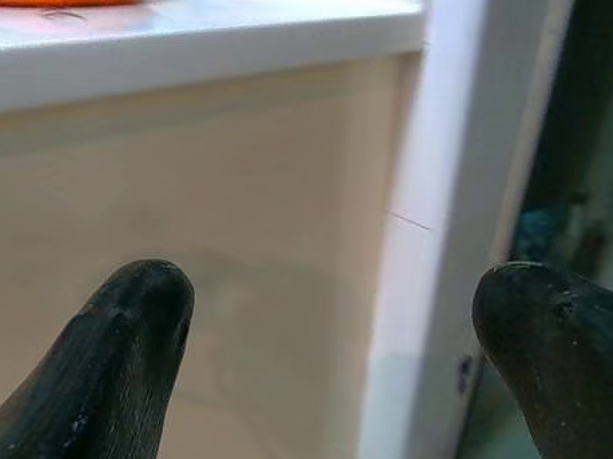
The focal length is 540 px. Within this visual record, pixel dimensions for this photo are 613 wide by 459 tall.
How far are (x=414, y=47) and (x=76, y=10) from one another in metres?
0.323

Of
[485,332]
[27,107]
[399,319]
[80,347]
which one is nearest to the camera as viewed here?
[80,347]

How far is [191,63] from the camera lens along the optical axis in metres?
0.374

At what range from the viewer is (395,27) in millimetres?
510

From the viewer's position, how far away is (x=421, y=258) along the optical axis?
0.617 metres

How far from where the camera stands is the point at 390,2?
554 mm

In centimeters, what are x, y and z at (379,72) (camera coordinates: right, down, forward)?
(7.1, -15.2, 52.8)

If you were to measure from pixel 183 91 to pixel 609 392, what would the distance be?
35.8 cm

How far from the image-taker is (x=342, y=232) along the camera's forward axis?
596 mm

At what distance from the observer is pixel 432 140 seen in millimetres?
557

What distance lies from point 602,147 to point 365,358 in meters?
0.488

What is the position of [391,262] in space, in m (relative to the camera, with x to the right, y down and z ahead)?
(0.102, 0.040, 0.648)

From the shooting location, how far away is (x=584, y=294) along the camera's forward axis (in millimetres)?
79

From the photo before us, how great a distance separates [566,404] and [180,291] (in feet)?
0.214

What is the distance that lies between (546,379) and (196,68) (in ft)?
1.132

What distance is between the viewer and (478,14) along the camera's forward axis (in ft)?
1.632

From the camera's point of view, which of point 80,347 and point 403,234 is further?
point 403,234

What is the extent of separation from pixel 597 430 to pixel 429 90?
0.508 metres

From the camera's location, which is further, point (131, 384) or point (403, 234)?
point (403, 234)

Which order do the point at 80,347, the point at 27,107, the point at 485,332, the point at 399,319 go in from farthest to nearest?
the point at 399,319, the point at 27,107, the point at 485,332, the point at 80,347

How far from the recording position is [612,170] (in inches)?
34.60

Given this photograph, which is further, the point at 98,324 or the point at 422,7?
the point at 422,7

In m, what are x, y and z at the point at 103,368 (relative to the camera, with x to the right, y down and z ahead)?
(-0.025, 0.017, 0.065)
